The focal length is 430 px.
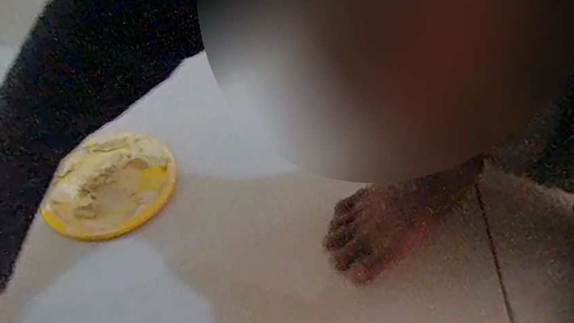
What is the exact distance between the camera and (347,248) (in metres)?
0.55

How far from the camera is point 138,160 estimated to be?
636mm

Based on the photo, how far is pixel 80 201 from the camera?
578 mm

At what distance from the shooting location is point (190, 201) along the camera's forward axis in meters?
0.60

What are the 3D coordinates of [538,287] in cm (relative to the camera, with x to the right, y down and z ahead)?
(25.8, 13.0, 47.0)

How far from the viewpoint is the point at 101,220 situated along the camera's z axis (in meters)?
0.56

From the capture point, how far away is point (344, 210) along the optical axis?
572 millimetres

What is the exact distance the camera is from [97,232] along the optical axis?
1.812 ft

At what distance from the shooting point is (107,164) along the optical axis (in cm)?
62.3

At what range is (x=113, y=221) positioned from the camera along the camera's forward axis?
56.4 centimetres
